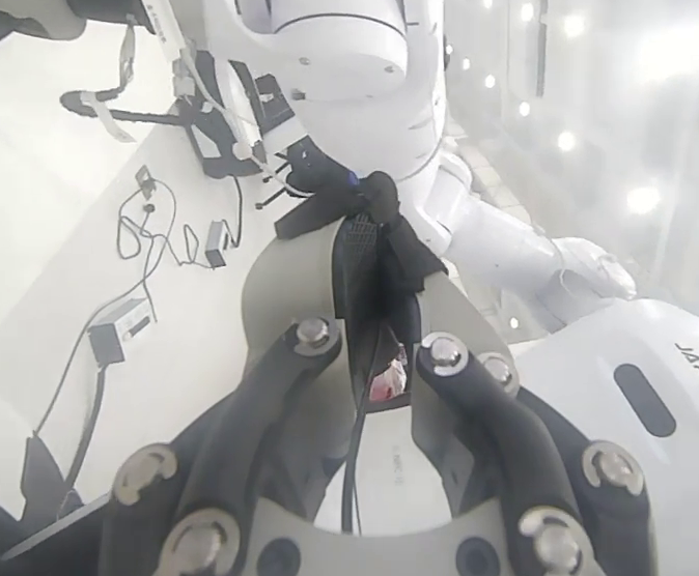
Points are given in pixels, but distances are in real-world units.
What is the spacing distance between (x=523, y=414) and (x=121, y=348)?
5.582ft

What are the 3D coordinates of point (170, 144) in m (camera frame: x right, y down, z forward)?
(-0.876, -0.734, 2.323)

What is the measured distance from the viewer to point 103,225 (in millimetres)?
1704

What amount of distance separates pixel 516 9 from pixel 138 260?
5697mm

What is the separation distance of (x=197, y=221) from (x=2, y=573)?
196.9cm

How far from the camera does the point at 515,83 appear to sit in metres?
5.72

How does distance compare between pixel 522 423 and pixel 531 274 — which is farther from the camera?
pixel 531 274

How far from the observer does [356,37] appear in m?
0.22

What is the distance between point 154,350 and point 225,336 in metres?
0.72

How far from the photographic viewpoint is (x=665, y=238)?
160.73 inches

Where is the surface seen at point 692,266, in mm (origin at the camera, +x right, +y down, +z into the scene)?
(3064, -205, 3851)

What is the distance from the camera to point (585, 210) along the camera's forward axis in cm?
501.6

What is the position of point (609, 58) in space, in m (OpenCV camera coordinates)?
(2.645, -2.338, 4.211)

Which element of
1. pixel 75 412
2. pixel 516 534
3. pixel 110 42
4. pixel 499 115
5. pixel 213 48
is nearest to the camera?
pixel 516 534

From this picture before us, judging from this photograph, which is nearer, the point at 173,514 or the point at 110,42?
the point at 173,514

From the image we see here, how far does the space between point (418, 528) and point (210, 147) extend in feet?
8.34

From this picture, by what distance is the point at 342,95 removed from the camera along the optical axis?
0.860 feet

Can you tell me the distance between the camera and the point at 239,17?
22.4cm

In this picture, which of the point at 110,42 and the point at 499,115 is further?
the point at 499,115

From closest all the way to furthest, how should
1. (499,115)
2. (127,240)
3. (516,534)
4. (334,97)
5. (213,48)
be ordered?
(516,534) → (213,48) → (334,97) → (127,240) → (499,115)

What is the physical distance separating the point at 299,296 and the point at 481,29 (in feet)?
23.54

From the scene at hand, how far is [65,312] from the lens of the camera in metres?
1.47

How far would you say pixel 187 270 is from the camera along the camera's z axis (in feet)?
7.43
